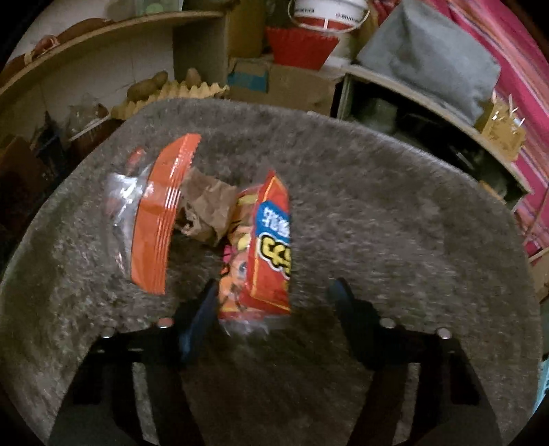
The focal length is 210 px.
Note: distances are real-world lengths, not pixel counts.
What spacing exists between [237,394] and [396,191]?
21.9 centimetres

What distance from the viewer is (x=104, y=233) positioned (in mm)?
133

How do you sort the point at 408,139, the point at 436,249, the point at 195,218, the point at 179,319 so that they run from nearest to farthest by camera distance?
1. the point at 179,319
2. the point at 195,218
3. the point at 436,249
4. the point at 408,139

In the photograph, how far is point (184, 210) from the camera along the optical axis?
10.1cm

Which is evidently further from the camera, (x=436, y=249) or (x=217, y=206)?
(x=436, y=249)

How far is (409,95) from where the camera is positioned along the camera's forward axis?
1.382ft

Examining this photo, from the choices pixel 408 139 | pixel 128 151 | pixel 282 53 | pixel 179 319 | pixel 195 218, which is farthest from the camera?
pixel 408 139

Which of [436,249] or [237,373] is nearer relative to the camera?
[237,373]

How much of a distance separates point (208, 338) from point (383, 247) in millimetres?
139

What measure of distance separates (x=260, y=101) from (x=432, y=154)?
0.641 metres

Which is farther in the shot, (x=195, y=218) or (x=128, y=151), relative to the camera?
(x=128, y=151)

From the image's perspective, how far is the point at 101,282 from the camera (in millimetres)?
109

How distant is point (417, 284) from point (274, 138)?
19.8 cm

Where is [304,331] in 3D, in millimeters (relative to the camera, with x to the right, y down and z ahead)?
(17, 61, 110)

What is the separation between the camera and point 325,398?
8.5 cm

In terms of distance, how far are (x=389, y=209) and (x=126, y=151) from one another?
0.298 m

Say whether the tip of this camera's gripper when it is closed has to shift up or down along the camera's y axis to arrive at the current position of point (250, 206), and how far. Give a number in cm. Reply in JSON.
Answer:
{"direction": "up", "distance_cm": 4.8}

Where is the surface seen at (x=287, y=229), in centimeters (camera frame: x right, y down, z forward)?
(0.8, 0.3, 14.2)

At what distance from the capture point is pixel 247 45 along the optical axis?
1.742 feet

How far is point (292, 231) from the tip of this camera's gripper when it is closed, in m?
0.042

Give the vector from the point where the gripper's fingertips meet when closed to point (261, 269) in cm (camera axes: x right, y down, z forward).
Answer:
(-0.8, -1.4, -2.3)

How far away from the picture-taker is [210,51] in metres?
0.468

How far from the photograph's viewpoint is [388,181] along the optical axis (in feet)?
0.646

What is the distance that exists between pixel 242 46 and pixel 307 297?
2.506 ft

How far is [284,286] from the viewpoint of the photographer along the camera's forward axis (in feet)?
0.383

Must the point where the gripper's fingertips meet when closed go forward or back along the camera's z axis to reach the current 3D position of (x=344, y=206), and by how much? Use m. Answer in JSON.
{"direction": "forward", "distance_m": 0.042}

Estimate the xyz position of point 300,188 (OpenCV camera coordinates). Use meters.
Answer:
(0.022, -0.032, 0.180)
